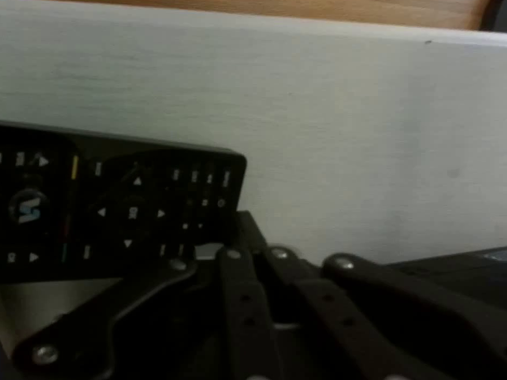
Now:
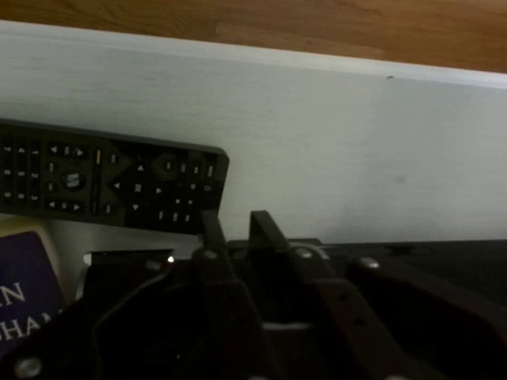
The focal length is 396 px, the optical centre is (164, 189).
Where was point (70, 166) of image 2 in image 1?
[25, 186]
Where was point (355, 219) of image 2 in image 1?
[405, 229]
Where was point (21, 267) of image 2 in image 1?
out of view
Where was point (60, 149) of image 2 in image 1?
[8, 156]
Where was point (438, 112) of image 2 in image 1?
[484, 82]
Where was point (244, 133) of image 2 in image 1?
[257, 126]
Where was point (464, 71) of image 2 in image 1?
[503, 32]
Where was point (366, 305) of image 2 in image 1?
on the gripper
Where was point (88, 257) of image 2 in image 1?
hidden
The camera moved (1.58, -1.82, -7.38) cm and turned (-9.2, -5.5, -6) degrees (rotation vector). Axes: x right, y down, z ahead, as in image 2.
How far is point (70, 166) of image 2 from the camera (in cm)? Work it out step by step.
In image 1: (25, 186)
Lens distortion: small
Without the rotation = (25, 186) rotated by (9.2, 5.5, 6) degrees = (69, 110)
Shift in y = 110 − 166 = -56 px
Pixels from centre = 110 − 189 = -79 px
Depth = (focal length × move down − pixels from centre × move ahead) / shift = (396 × (-1.82) − (-79) × (-7.38)) / (-56) = (-720.72 − 583.02) / (-56) = -1303.74 / (-56) = 23.3 cm
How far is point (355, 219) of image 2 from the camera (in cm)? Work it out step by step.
In image 1: (405, 229)
Lens distortion: small
Without the rotation = (405, 229) rotated by (9.2, 5.5, 6) degrees = (455, 194)
Shift in x = 455 − 355 = 100 px
Pixels from centre = 455 − 164 = 291 px
Depth = (focal length × move right − pixels from centre × move ahead) / shift = (396 × 1.58 − 291 × (-7.38)) / 100 = (625.68 − (-2147.58)) / 100 = 2773.26 / 100 = 27.7 cm
